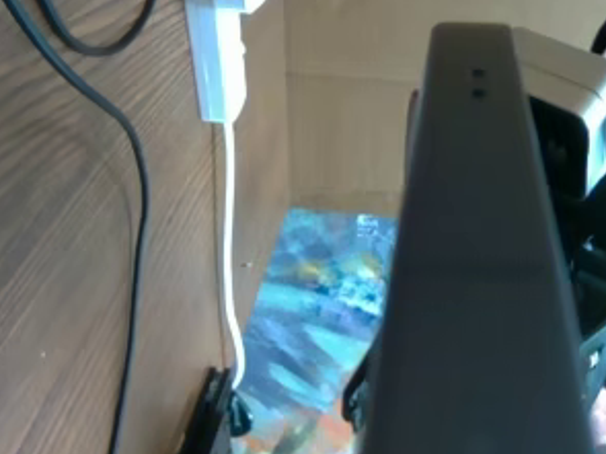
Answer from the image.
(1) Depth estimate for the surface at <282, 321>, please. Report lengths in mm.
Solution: Depth: 1149 mm.
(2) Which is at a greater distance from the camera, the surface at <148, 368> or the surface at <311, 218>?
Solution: The surface at <311, 218> lies farther out.
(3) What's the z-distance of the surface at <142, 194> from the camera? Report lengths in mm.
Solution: Around 449 mm.
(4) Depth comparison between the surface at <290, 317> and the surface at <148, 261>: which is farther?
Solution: I think the surface at <290, 317>.
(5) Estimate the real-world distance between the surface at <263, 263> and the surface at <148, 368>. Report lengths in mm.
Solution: Best guess: 362 mm.
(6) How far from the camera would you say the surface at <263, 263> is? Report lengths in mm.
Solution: That's 850 mm.
